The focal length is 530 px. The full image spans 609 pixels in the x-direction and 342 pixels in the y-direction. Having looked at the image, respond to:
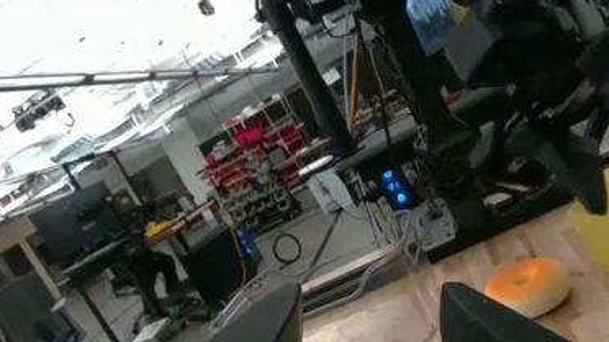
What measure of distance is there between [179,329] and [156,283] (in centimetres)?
38.7

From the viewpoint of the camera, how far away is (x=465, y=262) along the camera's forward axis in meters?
0.69

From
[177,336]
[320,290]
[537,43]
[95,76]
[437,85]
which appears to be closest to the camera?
[537,43]

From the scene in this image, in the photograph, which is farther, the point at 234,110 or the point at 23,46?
the point at 234,110

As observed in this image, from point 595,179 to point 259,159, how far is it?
15.090ft

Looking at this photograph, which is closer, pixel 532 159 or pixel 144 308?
pixel 532 159

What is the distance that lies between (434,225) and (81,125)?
15.557 ft

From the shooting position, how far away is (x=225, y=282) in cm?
403.4

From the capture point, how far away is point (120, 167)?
508.5 centimetres

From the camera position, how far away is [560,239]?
1.981 feet

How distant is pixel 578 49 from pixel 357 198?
70.4cm

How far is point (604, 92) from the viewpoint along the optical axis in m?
0.29

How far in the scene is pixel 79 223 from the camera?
3744 millimetres

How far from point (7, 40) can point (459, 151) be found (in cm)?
423.7

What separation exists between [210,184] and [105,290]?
53.26 inches

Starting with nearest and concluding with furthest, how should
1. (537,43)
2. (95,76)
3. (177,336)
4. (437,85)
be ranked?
(537,43), (437,85), (177,336), (95,76)

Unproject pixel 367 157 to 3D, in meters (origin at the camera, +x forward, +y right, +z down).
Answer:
(0.988, 0.118, -0.023)

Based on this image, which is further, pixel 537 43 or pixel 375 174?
pixel 375 174

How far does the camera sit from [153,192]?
16.500 feet

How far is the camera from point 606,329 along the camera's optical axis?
16.01 inches

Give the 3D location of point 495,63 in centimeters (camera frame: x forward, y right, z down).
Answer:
(33.1, 11.9, -6.7)

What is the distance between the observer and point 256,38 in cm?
506.8

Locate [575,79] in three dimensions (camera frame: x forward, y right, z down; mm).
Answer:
(329, 170, -57)
